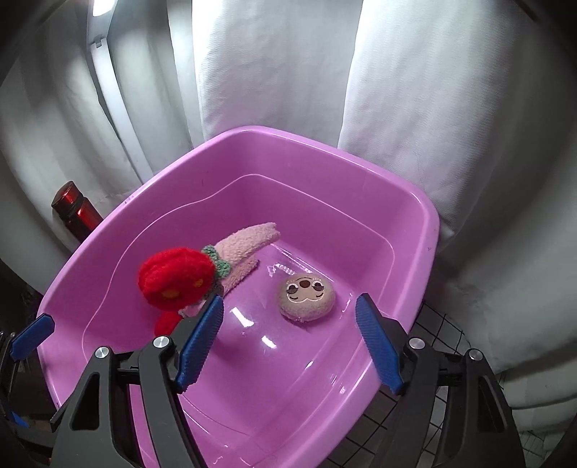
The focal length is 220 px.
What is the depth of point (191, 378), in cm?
6.6
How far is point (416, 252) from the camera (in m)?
0.137
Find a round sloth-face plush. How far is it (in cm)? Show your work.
Location: (307, 296)
Edges: (277, 297), (335, 297)
Apparent size = 335 − 277 = 58 px
Real size ≈ 7.6 cm
Distance from the camera = focal length × real size ÷ apparent size = 220 × 7.6 ÷ 58 = 28.8 cm
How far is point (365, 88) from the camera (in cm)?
14.4
